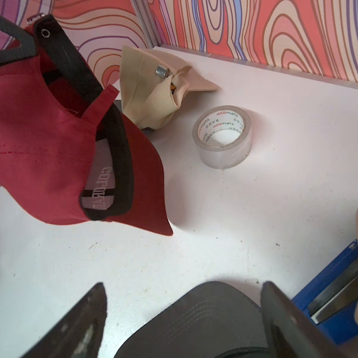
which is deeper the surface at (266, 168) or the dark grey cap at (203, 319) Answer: surface at (266, 168)
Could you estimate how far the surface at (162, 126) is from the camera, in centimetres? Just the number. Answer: 40.0
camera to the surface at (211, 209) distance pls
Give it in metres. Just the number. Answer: 0.319
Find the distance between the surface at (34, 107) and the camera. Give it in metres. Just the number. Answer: 0.172
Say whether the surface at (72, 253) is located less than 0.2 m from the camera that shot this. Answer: no
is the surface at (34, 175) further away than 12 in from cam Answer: no
